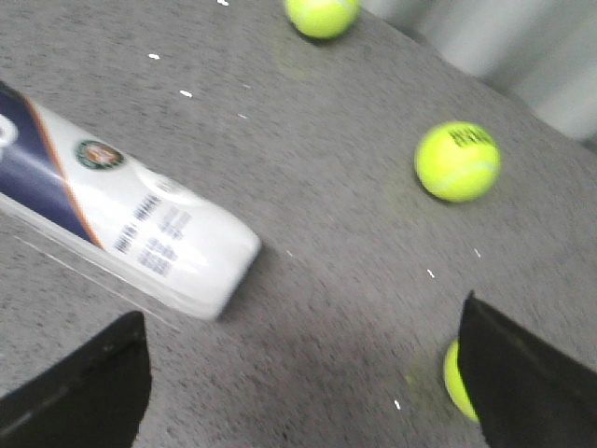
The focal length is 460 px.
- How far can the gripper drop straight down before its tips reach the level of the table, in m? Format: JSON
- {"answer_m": 0.229}
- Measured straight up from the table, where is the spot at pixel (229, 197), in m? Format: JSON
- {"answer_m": 0.000}
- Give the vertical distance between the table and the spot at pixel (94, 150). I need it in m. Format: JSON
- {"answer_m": 0.066}
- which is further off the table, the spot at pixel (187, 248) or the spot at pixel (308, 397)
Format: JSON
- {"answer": "spot at pixel (187, 248)"}
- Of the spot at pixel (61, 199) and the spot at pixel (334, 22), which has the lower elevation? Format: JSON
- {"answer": "spot at pixel (334, 22)"}
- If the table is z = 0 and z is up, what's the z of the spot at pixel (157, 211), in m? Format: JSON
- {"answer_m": 0.073}
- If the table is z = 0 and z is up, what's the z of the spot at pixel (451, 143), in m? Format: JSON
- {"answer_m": 0.056}
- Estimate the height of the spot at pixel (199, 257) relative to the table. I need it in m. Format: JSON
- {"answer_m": 0.072}
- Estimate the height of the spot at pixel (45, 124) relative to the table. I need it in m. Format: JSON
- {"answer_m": 0.068}
